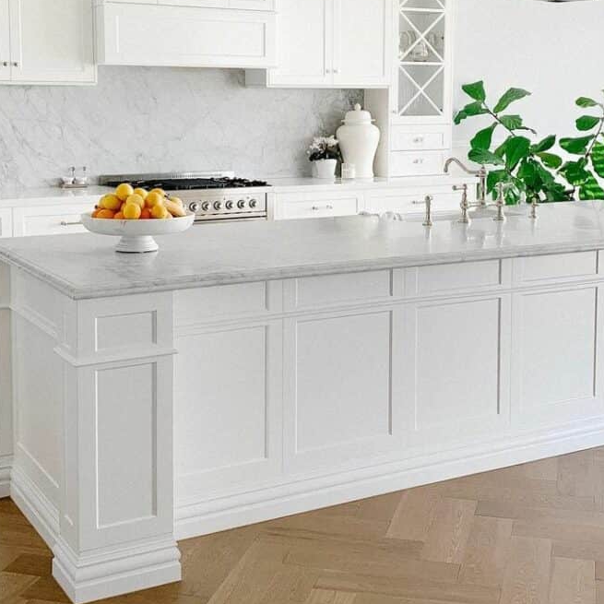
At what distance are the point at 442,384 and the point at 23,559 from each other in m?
1.59

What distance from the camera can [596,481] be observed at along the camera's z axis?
3962mm

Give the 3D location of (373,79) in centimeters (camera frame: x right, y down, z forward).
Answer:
(45, -140, 670)

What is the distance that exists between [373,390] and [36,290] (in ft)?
3.95

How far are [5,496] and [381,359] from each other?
4.62 ft

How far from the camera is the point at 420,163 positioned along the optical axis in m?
6.99

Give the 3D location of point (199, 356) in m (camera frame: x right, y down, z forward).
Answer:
(-0.32, 0.17, 3.33)

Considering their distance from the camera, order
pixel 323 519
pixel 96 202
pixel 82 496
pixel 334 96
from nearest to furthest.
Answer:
pixel 82 496
pixel 323 519
pixel 96 202
pixel 334 96

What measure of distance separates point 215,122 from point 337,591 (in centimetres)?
405

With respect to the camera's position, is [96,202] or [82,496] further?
[96,202]

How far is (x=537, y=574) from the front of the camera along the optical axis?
3.19 metres

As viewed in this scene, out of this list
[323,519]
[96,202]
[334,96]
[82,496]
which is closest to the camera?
[82,496]

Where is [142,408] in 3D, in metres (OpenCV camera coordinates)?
(-0.46, 0.31, 3.04)

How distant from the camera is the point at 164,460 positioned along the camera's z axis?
3.09m

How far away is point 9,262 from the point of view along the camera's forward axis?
346 cm

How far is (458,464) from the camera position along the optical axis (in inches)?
156

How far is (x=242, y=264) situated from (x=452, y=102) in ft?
13.6

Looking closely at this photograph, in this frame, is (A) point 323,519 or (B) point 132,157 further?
(B) point 132,157

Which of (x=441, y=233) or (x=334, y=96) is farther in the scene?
(x=334, y=96)

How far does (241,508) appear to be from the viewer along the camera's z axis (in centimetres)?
349

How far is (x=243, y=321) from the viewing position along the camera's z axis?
134 inches

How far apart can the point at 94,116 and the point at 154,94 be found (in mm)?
406

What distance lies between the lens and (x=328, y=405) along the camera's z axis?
3636 mm
